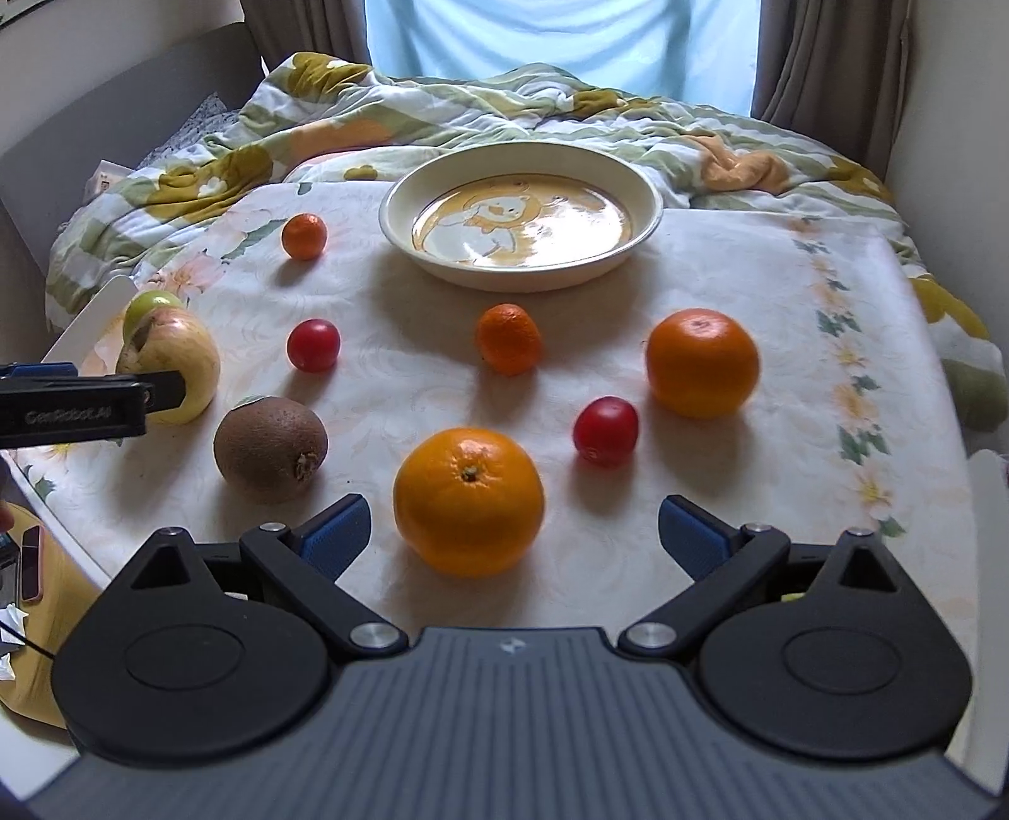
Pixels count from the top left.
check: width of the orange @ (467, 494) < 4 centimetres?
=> No.
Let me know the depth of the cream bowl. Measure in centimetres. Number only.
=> 33.3
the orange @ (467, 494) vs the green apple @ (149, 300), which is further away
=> green apple
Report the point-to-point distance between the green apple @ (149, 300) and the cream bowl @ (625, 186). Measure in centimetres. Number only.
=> 36.0
